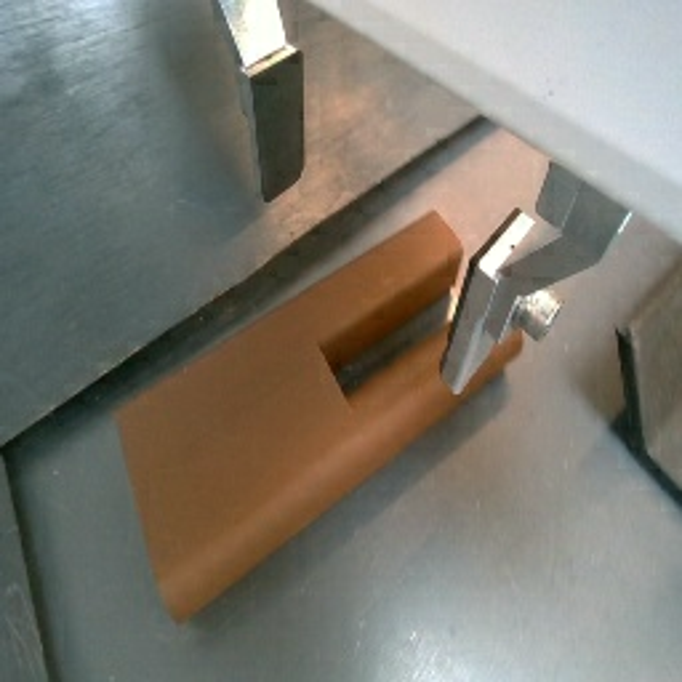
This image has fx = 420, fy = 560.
* **range to pixel (608, 606):** 14.4 centimeters
* **estimated 3D distance, pixel (608, 606) to pixel (592, 515):** 2.4 centimeters
* **depth to pixel (73, 635):** 14.2 centimeters
* **pixel (419, 214) vs pixel (275, 97) nearer:** pixel (275, 97)
* **distance camera to pixel (363, 491):** 16.2 centimeters
